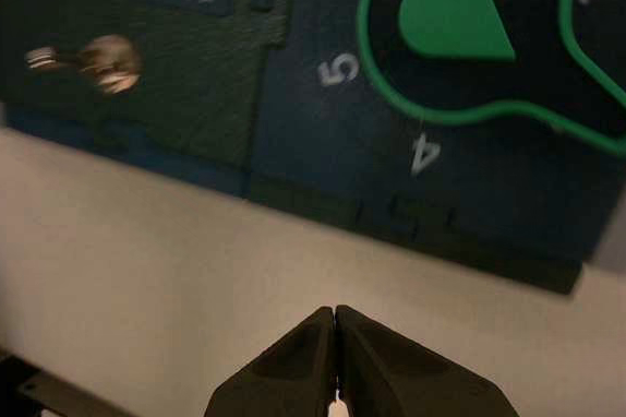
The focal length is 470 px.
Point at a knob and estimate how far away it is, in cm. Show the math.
Position in the image: (456, 19)
Edge pixels: (398, 20), (501, 20)
Apparent size = 501 - 398 = 103 px
Actual size ~ 2.5 cm
Distance = focal length * actual size / apparent size = 470 * 2.5 / 103 = 11.4 cm
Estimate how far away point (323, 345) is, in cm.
10.7
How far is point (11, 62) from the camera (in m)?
0.159
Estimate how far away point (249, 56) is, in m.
0.134
